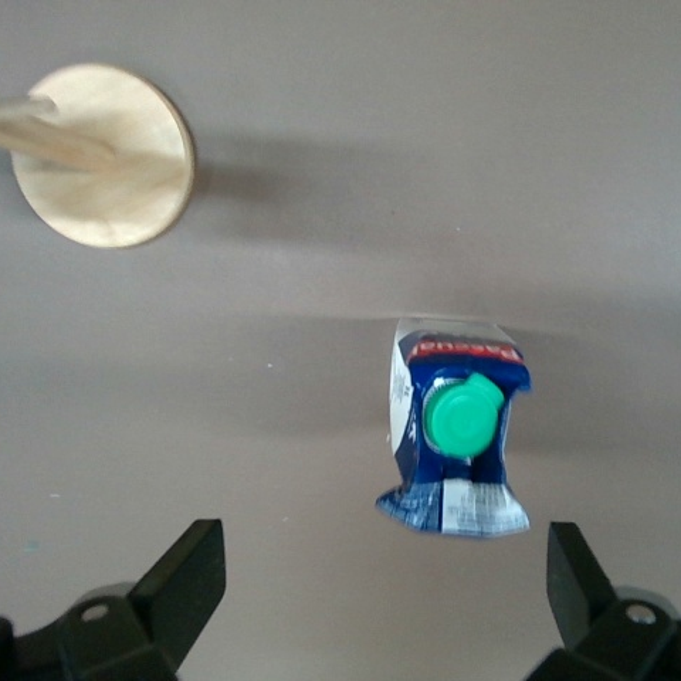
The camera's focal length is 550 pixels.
the green cap width (real) (cm):
3.2
the green cap depth value (cm):
23.2
